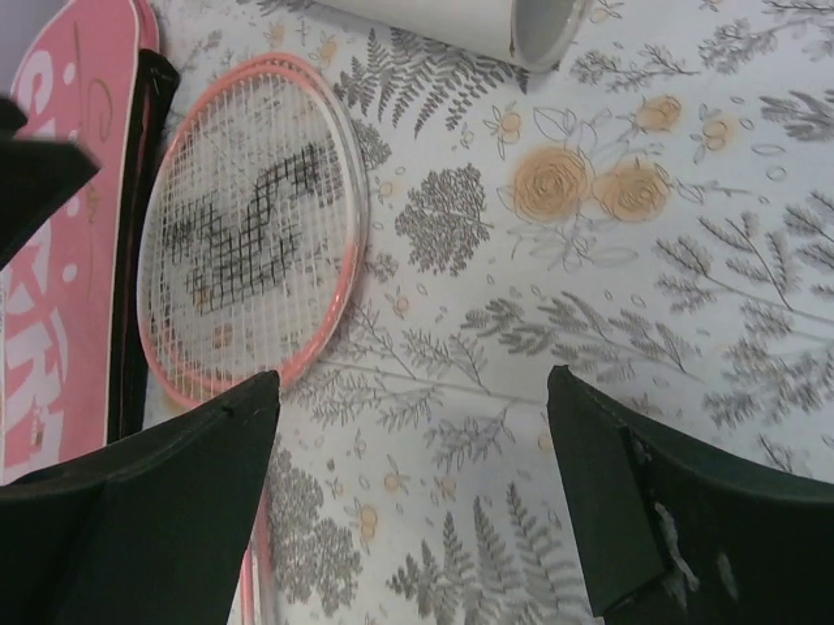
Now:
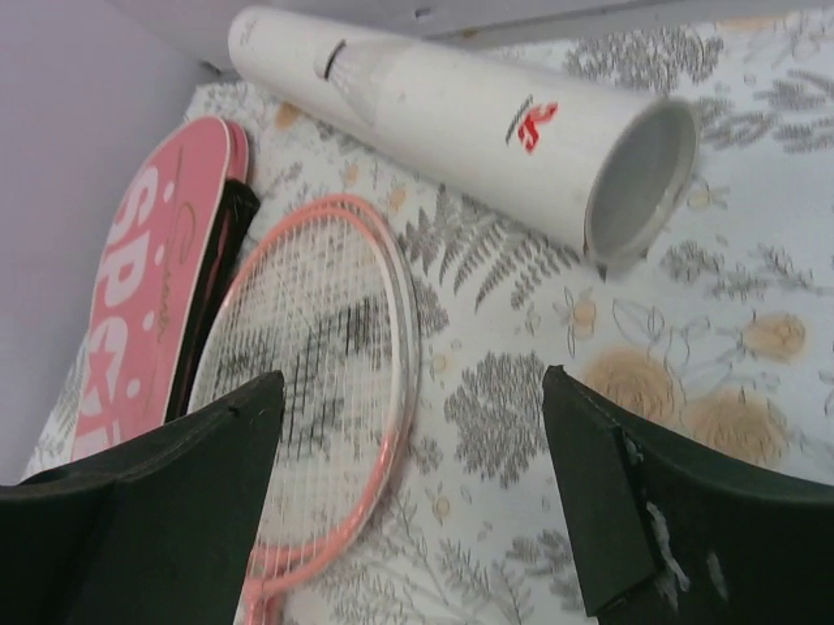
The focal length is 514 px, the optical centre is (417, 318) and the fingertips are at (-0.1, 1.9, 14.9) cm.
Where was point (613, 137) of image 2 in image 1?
out of view
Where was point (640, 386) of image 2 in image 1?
[559, 172]
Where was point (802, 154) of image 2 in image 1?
out of view
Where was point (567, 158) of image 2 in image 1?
out of view
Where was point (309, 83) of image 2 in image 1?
out of view
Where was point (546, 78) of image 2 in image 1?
out of view
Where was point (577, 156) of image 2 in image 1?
out of view
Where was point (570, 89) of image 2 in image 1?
out of view
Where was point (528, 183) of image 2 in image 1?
[458, 8]
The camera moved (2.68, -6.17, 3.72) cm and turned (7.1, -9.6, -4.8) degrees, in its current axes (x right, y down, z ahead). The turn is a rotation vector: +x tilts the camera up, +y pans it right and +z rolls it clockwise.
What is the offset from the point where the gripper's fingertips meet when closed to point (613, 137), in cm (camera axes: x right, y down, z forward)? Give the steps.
In image 1: out of view, so can't triangulate
Depth by eye ≈ 17.8 cm
Right of the camera = (x - centre x) * depth / focal length = (613 - 417) * 17.8 / 514 = 6.8 cm
Down from the camera = (y - centre y) * depth / focal length = (137 - 318) * 17.8 / 514 = -6.3 cm
From the fingertips = (right, down, depth) - fingertips = (6.8, -6.3, 17.8) - (-0.1, 1.9, 14.9) = (6.9, -8.2, 2.9) cm
Would the fingertips close on that exact spot? no
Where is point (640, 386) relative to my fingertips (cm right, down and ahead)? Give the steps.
In image 1: (559, 172)
Lens distortion: small
With the camera's turn undone = (559, 172) rotated by (-7.1, 9.6, 4.8) degrees = (662, 248)
Parallax in y = 248 - 386 = -138 px
Pixels from centre = 248 - 318 = -70 px
Depth = (focal length * move down - pixels from centre * move ahead) / parallax = (514 * (-6.17) - (-70) * 3.72) / (-138) = (-3171.38 - (-260.4)) / (-138) = -2910.98 / (-138) = 21.1 cm
Right of the camera = (x - centre x) * depth / focal length = (640 - 417) * 21.1 / 514 = 9.2 cm
Down from the camera = (y - centre y) * depth / focal length = (386 - 318) * 21.1 / 514 = 2.8 cm
From the fingertips = (right, down, depth) - fingertips = (9.2, 2.8, 21.1) - (-0.1, 1.9, 14.9) = (9.3, 0.9, 6.2) cm
Would the fingertips close on that exact spot? no
